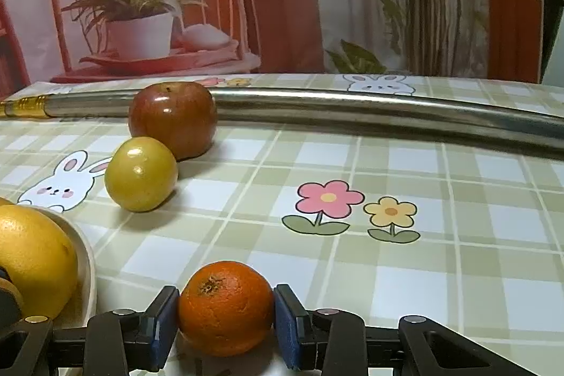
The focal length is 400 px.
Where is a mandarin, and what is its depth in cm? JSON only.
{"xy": [226, 308], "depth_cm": 13.1}
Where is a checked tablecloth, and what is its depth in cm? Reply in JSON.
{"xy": [431, 281], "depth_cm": 17.1}
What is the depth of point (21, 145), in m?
0.403
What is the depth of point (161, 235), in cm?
23.8
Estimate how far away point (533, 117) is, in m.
0.232
